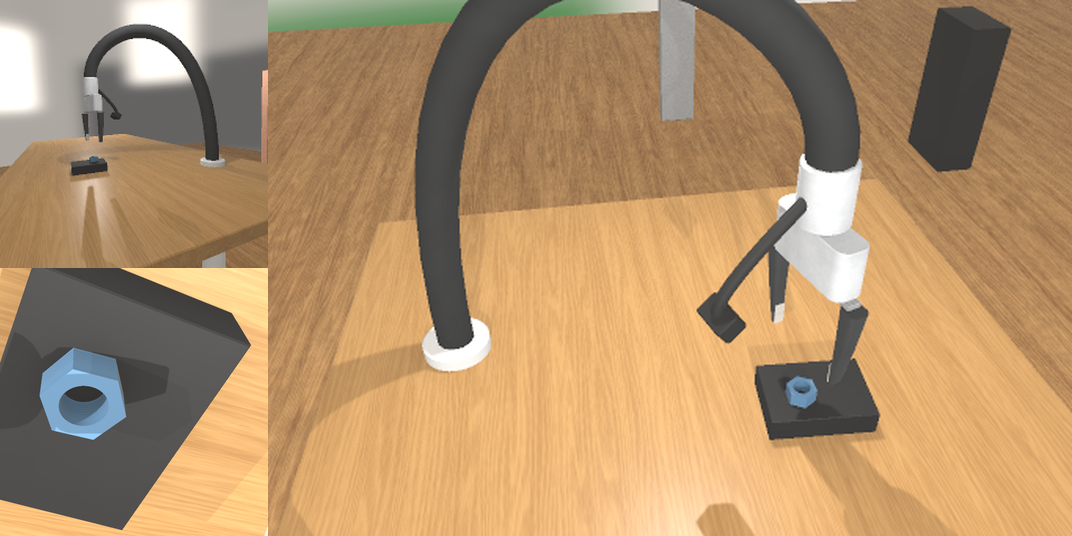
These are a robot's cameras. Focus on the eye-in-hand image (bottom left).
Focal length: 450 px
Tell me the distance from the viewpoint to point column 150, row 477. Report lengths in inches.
About 9.3 in.
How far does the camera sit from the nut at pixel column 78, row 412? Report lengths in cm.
Somewhere near 19.6 cm.
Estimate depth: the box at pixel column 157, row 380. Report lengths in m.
Roughly 0.200 m.
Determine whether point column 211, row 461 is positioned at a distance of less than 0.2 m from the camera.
nope
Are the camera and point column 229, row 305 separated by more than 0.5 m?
nope
